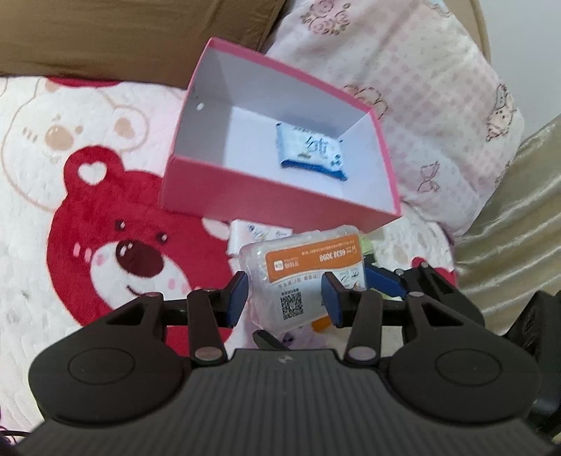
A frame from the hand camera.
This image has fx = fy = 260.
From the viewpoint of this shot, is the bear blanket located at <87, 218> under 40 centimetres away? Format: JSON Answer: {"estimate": true}
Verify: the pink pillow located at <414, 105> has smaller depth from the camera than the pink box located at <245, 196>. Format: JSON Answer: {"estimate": false}
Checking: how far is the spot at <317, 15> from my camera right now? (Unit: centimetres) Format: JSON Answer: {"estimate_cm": 30.5}
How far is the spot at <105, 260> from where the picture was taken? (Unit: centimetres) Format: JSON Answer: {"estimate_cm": 21.3}
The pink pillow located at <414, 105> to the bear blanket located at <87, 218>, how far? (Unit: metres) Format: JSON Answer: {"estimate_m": 0.513}
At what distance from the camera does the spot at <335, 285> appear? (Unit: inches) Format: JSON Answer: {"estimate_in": 4.7}
